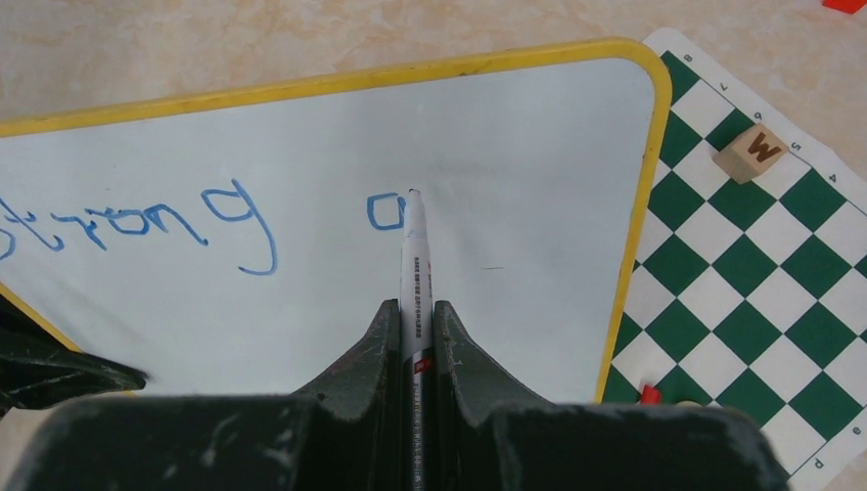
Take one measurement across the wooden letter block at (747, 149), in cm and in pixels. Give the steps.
Physical span ≈ 3.2 cm
Edges: (737, 137), (764, 170)
Span in pixels = √((764 - 737)² + (170 - 137)²) = 43 px
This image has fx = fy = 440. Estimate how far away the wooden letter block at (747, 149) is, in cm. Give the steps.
Distance = focal length · physical span / span in pixels = 440 · 3.2 / 43 = 32.7 cm
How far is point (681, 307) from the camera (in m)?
0.350
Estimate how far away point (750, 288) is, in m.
0.345
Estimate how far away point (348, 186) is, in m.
0.198
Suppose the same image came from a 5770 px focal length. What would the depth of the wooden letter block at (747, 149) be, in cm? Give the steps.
Distance = focal length · physical span / span in pixels = 5770 · 3.2 / 43 = 429.4 cm
